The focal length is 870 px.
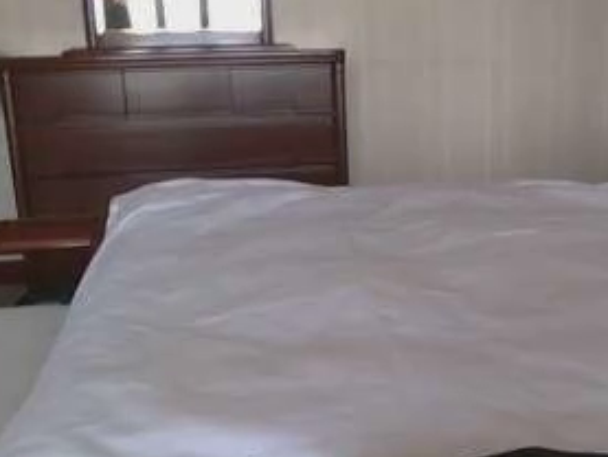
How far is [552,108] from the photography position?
3637mm

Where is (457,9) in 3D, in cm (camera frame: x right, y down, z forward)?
(62.9, -88.5, 353.6)

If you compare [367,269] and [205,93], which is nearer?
[367,269]

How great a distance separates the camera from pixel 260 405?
2.034ft

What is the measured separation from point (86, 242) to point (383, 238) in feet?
2.193

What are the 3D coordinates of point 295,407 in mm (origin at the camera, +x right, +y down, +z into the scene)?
(-5, 127, 614)

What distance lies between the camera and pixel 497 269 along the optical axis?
97.8cm

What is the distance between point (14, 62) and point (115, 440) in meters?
2.629

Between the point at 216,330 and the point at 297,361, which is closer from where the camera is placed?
the point at 297,361

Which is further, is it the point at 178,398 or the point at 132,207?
the point at 132,207

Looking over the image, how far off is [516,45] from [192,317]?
2994 mm

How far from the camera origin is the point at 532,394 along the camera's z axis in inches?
24.69

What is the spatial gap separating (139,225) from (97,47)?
7.043 ft

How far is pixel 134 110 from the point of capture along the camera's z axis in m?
3.047

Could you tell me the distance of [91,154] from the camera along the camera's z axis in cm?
305.8

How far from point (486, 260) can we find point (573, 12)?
287.7 centimetres

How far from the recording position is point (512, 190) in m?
1.561

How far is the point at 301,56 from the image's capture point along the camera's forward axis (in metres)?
3.065

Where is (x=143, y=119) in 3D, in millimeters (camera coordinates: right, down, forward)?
(-533, -363, 3056)

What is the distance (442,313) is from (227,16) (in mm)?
2786

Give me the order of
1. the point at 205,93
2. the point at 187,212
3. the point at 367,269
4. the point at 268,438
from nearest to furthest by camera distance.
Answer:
the point at 268,438
the point at 367,269
the point at 187,212
the point at 205,93

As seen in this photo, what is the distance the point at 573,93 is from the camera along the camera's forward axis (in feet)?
11.922

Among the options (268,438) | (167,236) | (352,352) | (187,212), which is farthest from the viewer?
(187,212)
